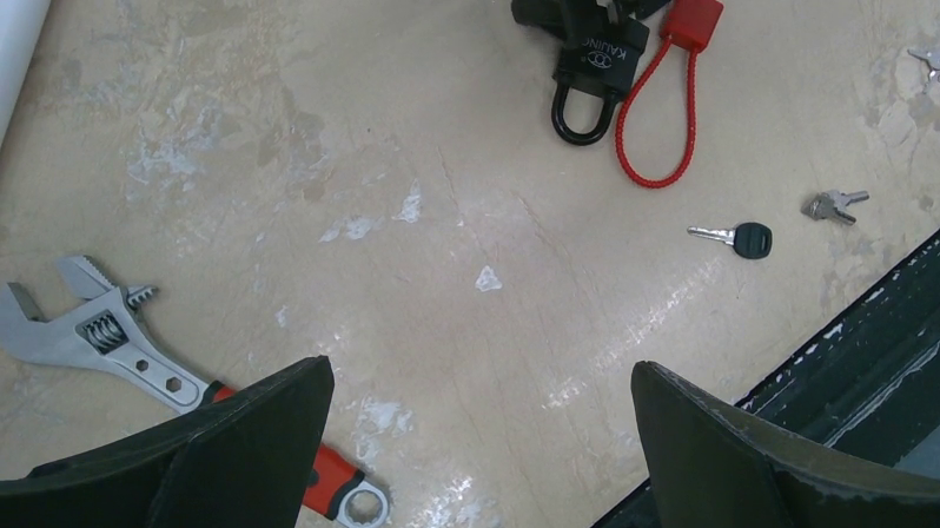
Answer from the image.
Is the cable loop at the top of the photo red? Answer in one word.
Yes
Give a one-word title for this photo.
Workbench
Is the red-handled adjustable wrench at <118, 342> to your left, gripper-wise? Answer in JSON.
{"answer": true}
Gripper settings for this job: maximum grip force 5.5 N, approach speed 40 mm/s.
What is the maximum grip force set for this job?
The maximum grip force is set to 5.5 N.
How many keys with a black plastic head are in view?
Just one
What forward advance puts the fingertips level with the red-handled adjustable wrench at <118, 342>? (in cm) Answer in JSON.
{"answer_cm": 9.1}
